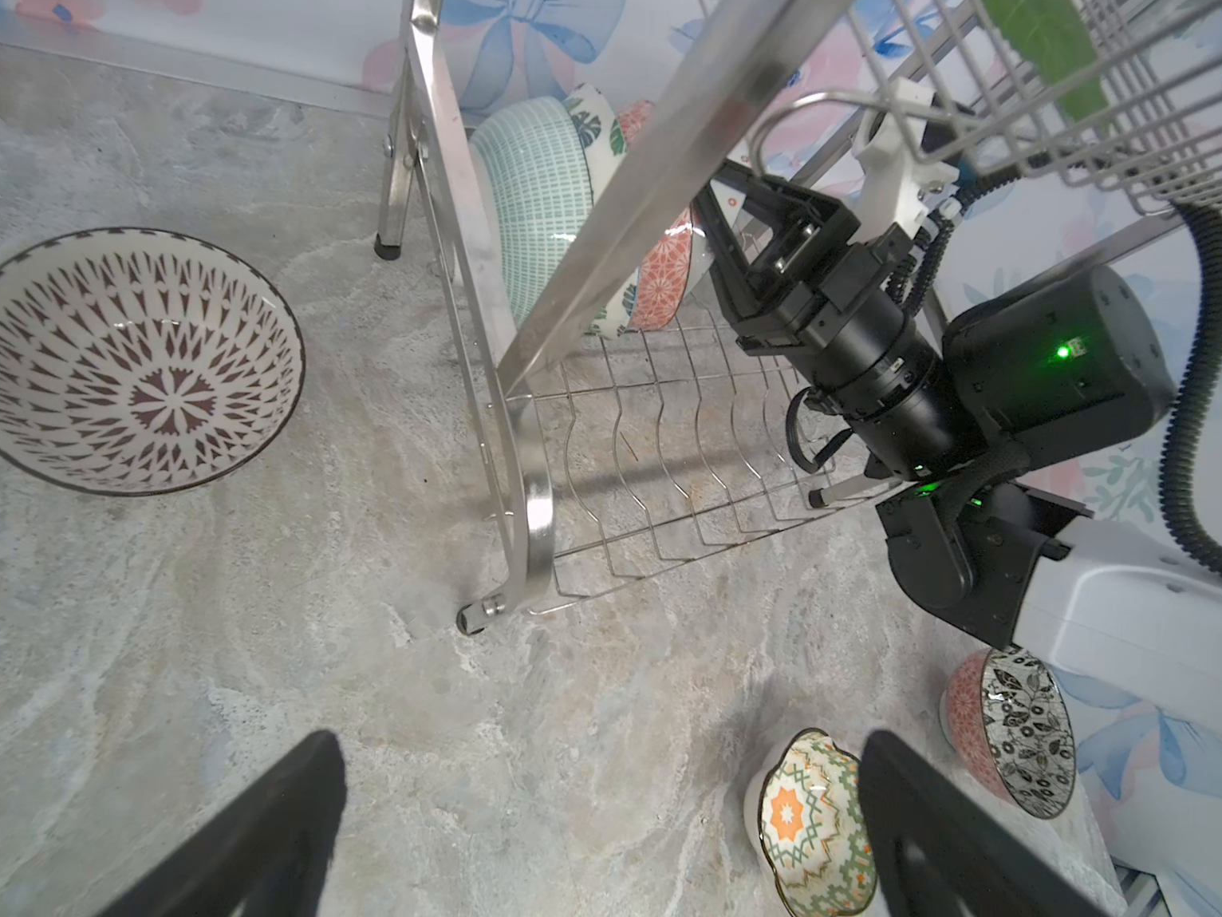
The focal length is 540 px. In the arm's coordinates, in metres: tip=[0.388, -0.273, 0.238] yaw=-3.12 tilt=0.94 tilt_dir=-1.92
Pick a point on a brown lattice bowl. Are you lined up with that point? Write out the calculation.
Brown lattice bowl: at (128, 353)
Going straight down, the gripper lands at: (412, 714)
Offset right in the picture ≈ -0.152 m
Offset up in the picture ≈ 0.151 m
Picture right, in the arm's axes = (cos(yaw), sin(yaw)) = (cos(-3.12), sin(-3.12)) = (-1.000, -0.022)
Picture up, in the arm's axes = (-sin(yaw), cos(yaw)) = (0.022, -1.000)
Move = offset right · picture right + offset up · picture up = -0.152 · (-1.000, -0.022) + 0.151 · (0.022, -1.000) = (0.155, -0.148) m
Goal = tip + move = (0.388, -0.273) + (0.155, -0.148) = (0.543, -0.421) m
Length of the move = √(0.155² + (-0.148)²) = 0.214 m
Lined up (within 0.02 m)? 0.214 ≥ 0.02, so no
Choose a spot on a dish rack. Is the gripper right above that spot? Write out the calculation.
Dish rack: at (638, 466)
Going straight down, the gripper lands at: (412, 714)
Offset right in the picture ≈ 0.138 m
Offset up in the picture ≈ 0.150 m
Picture right, in the arm's axes = (cos(yaw), sin(yaw)) = (cos(-3.12), sin(-3.12)) = (-1.000, -0.022)
Picture up, in the arm's axes = (-sin(yaw), cos(yaw)) = (0.022, -1.000)
Move = offset right · picture right + offset up · picture up = 0.138 · (-1.000, -0.022) + 0.150 · (0.022, -1.000) = (-0.135, -0.153) m
Goal = tip + move = (0.388, -0.273) + (-0.135, -0.153) = (0.253, -0.426) m
Length of the move = √((-0.135)² + (-0.153)²) = 0.204 m
Lined up (within 0.02 m)? 0.204 ≥ 0.02, so no
